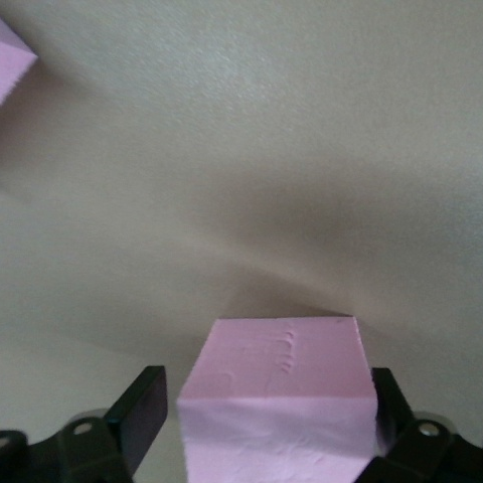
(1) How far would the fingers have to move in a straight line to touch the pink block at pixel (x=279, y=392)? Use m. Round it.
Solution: 0.04 m
